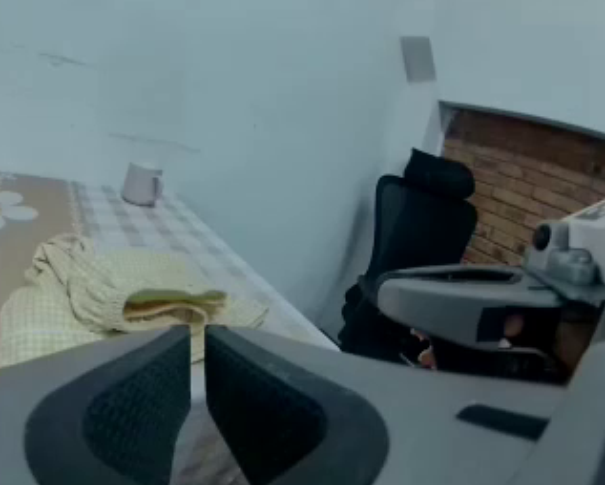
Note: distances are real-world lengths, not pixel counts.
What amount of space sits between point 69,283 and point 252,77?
774 mm

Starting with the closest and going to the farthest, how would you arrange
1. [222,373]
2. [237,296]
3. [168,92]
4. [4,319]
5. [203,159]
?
[222,373] < [4,319] < [237,296] < [168,92] < [203,159]

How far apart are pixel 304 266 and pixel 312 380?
1279 mm

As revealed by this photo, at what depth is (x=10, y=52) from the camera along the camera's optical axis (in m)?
0.300

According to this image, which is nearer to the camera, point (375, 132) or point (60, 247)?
point (60, 247)

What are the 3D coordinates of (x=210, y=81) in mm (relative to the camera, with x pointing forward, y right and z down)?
(676, -225, -438)

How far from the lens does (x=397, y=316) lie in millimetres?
188

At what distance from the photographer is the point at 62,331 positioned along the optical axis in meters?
0.167

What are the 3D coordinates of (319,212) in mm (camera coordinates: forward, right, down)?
(1261, 74, -123)

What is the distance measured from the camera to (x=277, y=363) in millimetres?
89

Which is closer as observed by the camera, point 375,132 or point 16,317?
point 16,317

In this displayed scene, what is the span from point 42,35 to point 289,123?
2.544 ft

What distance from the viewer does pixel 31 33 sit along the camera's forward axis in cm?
31.4

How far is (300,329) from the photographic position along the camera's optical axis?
402 mm

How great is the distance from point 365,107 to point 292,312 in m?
1.057

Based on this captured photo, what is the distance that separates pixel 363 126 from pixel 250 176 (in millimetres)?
613

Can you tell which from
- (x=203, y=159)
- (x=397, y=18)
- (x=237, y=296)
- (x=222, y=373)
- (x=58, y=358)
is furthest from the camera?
(x=397, y=18)

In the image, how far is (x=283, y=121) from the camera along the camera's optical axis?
3.008 feet

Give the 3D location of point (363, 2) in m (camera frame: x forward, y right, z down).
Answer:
(0.965, 0.320, -0.915)

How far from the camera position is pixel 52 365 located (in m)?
0.058

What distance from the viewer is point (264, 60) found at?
76.6 centimetres

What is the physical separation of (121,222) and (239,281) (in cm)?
24.9

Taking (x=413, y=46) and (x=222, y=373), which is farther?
(x=413, y=46)
